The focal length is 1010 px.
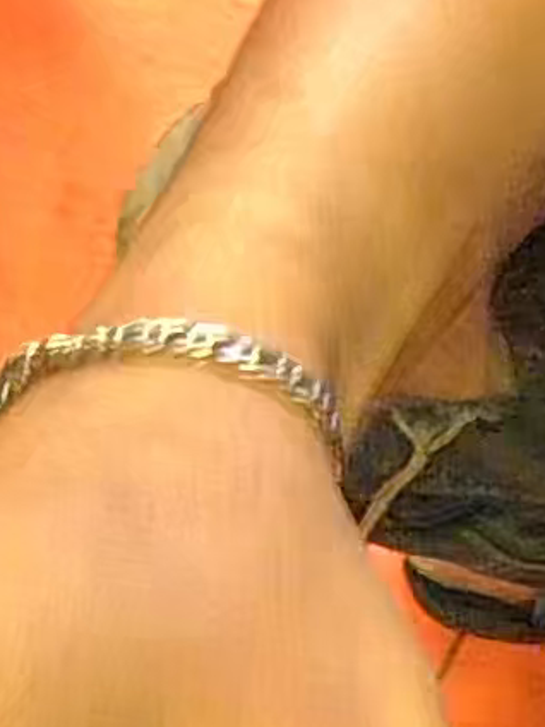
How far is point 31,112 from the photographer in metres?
0.771

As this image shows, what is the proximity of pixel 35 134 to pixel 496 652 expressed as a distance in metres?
0.492

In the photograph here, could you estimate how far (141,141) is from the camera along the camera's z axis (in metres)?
0.788

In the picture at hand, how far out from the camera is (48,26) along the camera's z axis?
818mm

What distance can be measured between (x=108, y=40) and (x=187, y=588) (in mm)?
812

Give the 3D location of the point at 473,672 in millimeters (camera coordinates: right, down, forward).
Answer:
(117, 180, 578)

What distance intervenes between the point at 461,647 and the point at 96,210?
0.412 metres

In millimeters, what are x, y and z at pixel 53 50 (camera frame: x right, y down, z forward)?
(-169, -236, 807)

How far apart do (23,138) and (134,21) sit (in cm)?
17.2

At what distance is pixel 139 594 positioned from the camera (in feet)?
0.250

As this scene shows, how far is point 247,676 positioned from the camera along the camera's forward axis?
74mm

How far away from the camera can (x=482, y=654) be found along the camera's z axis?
0.582 metres

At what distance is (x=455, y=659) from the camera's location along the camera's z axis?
581 millimetres

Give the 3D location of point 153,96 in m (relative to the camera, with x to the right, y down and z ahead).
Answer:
(-0.095, -0.205, 0.825)

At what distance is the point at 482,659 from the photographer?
58.1 cm

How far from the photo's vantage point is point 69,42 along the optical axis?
81.3 cm
